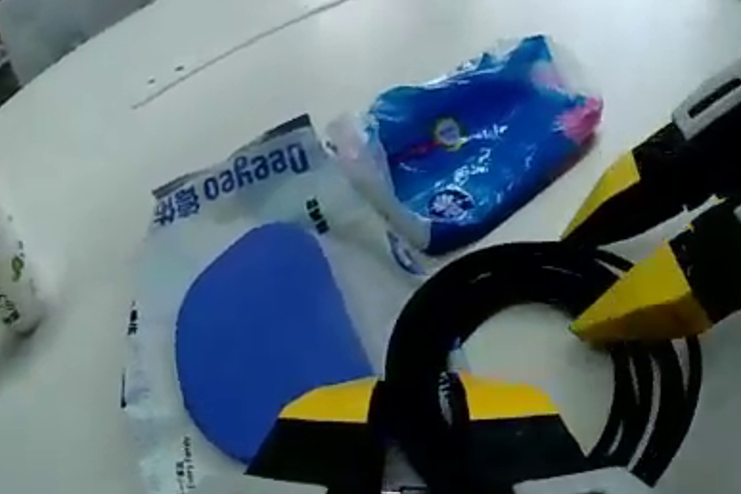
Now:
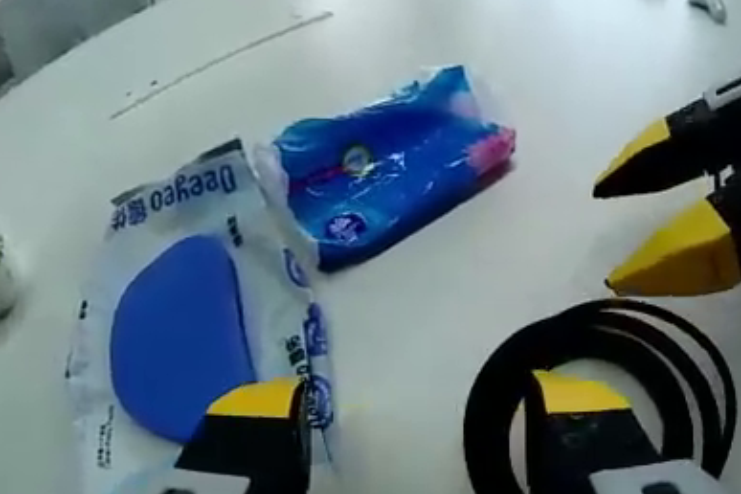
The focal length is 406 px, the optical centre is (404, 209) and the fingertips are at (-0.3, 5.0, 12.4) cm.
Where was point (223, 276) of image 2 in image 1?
[313, 266]
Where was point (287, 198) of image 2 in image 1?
[386, 175]
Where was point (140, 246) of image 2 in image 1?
[199, 239]
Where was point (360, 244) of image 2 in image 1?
[472, 221]
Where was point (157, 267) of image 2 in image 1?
[226, 261]
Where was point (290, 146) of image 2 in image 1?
[386, 116]
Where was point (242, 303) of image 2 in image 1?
[341, 294]
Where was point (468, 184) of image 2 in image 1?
[566, 157]
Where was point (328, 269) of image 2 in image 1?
[438, 250]
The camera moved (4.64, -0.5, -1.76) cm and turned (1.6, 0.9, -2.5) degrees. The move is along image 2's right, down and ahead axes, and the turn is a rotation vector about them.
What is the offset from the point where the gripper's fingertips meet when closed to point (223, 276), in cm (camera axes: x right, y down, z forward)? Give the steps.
Match in image 1: (313, 266)
Lens distortion: too large to triangulate
Depth by eye ≈ 17.8 cm
Right of the camera ≈ -8.6 cm
Down from the camera ≈ 3.2 cm
From the fingertips = (right, down, depth) - fingertips = (-8.6, 3.2, 17.8) - (-0.3, 5.0, 12.4) = (-8.3, -1.8, 5.4) cm
If I closed now, would that point be between the fingertips? no
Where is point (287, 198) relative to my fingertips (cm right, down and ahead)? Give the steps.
Match in image 1: (386, 175)
Lens distortion: small
With the camera's turn undone = (386, 175) rotated by (-1.6, -0.9, 2.5) degrees = (381, 185)
Disparity in x = 381 - 287 = 94 px
Pixels from centre = 381 - 404 = -23 px
Depth = (focal length * move right - pixels from centre * move ahead) / disparity = (406 * 4.64 - (-23) * (-1.76)) / 94 = (1883.84 - 40.48) / 94 = 1843.36 / 94 = 19.6 cm
Right of the camera ≈ -5.8 cm
Down from the camera ≈ -0.5 cm
From the fingertips = (right, down, depth) - fingertips = (-5.8, -0.5, 19.6) - (-0.3, 5.0, 12.4) = (-5.5, -5.5, 7.2) cm
If I closed now, would that point be between the fingertips? no
